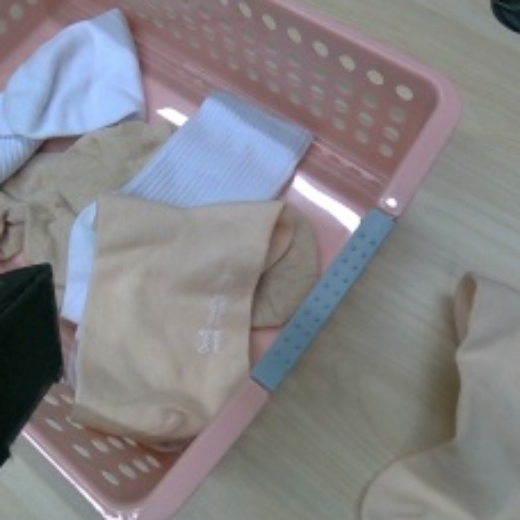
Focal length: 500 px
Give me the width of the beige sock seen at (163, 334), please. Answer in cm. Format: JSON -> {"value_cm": 7.9}
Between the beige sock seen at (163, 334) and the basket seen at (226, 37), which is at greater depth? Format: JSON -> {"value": "basket"}
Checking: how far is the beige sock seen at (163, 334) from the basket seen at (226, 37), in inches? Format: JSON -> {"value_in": 6.5}
